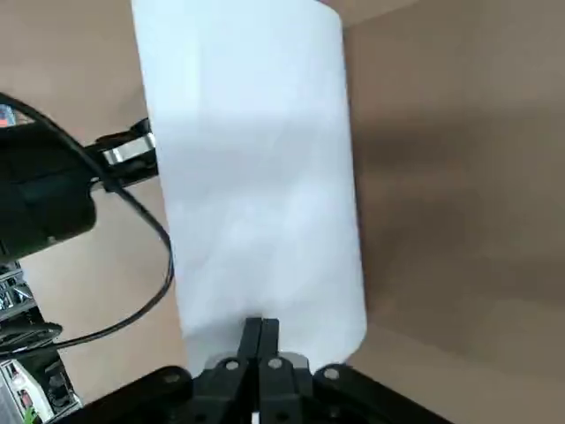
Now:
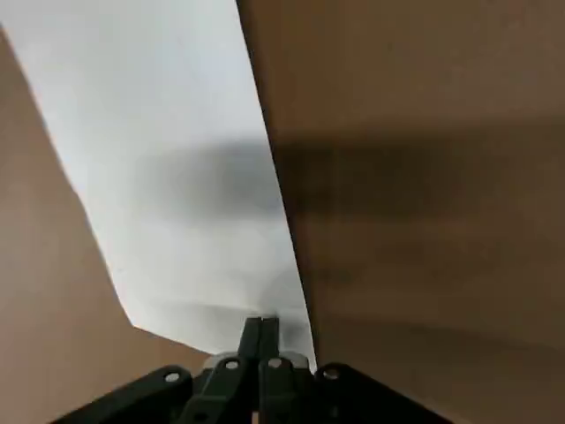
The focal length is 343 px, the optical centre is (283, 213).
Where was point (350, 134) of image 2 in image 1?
[391, 186]
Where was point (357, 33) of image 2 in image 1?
[396, 137]
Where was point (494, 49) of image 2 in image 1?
[463, 154]
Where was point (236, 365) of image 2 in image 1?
on the gripper
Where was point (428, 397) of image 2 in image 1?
[433, 328]
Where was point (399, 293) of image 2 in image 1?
[417, 271]
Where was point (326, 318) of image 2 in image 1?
[375, 284]
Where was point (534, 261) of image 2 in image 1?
[483, 256]
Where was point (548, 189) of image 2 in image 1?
[489, 222]
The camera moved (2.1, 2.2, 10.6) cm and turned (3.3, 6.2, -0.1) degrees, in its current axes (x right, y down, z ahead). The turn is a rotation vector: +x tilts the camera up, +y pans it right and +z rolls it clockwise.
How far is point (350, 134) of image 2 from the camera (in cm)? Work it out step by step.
In image 1: (391, 186)
Lens distortion: small
Corrected for the turn = (391, 186) rotated by (-3.3, -6.2, 0.1) degrees = (351, 206)
Disparity in y = 206 − 134 = 72 px
Pixels from centre = 206 − 213 = -7 px
Depth = (focal length × move down − pixels from centre × move ahead) ÷ disparity = (343 × 2.2 − (-7) × 10.6) ÷ 72 = (754.6 − (-74.2)) ÷ 72 = 828.8 ÷ 72 = 11.5 cm
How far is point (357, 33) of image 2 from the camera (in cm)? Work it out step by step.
In image 1: (396, 137)
Lens distortion: small
Corrected for the turn = (396, 137) rotated by (-3.3, -6.2, 0.1) degrees = (355, 160)
Disparity in y = 160 − 33 = 127 px
Pixels from centre = 160 − 213 = -53 px
Depth = (focal length × move down − pixels from centre × move ahead) ÷ disparity = (343 × 2.2 − (-53) × 10.6) ÷ 127 = (754.6 − (-561.8)) ÷ 127 = 1316.4 ÷ 127 = 10.4 cm
